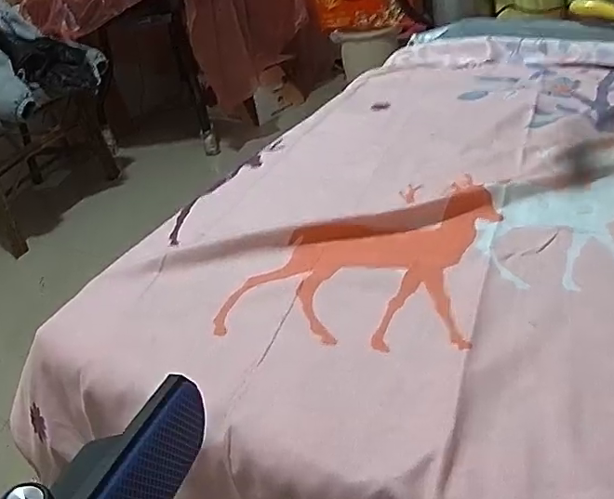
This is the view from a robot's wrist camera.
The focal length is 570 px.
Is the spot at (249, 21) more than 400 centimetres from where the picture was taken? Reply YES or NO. NO
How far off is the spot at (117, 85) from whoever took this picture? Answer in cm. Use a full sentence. In camera coordinates, the spot at (117, 85) has a depth of 240.3 centimetres.
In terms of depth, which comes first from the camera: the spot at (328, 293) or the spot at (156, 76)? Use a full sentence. Looking at the spot at (328, 293) and the spot at (156, 76), what sits nearer the lens is the spot at (328, 293).
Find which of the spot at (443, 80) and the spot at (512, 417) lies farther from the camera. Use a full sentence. As for the spot at (443, 80) and the spot at (512, 417), the farther away is the spot at (443, 80).
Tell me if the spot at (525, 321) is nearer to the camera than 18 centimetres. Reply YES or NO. NO
